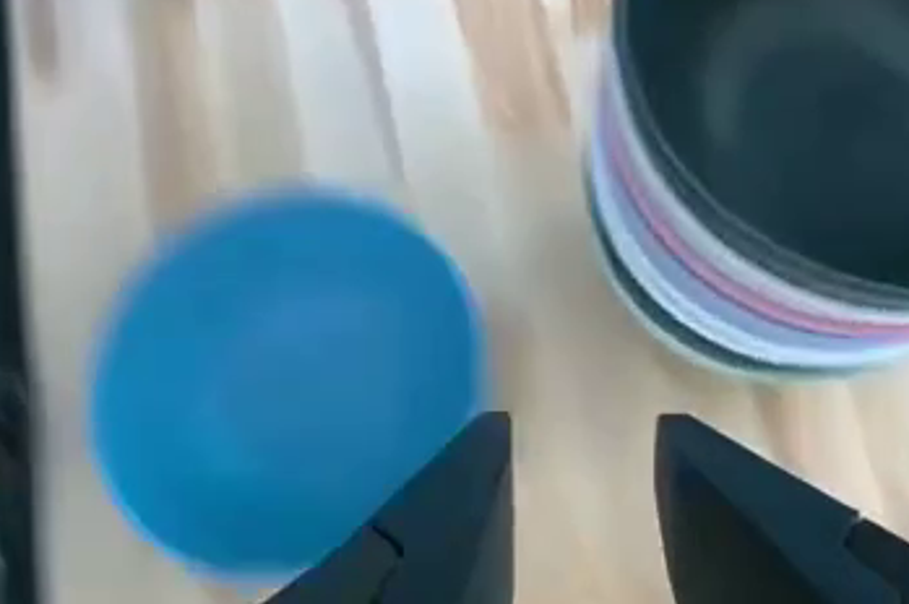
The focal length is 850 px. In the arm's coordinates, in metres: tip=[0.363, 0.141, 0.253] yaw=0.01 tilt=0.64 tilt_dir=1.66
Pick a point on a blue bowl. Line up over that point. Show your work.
Blue bowl: pixel (287, 370)
Going straight down, the gripper lands at: (590, 519)
Gap right in the picture ≈ -0.129 m
Gap up in the picture ≈ 0.062 m
Picture right, in the arm's axes = (cos(yaw), sin(yaw)) = (cos(0.01), sin(0.01)) = (1.000, 0.010)
Picture up, in the arm's axes = (-sin(yaw), cos(yaw)) = (-0.010, 1.000)
Move = gap right · picture right + gap up · picture up = -0.129 · (1.000, 0.010) + 0.062 · (-0.010, 1.000) = (-0.130, 0.061) m
Target = tip + move = (0.363, 0.141) + (-0.130, 0.061) = (0.233, 0.202) m
Length of the move = √((-0.130)² + 0.061²) = 0.144 m
Already lined up (within 0.02 m)? 0.144 ≥ 0.02, so no
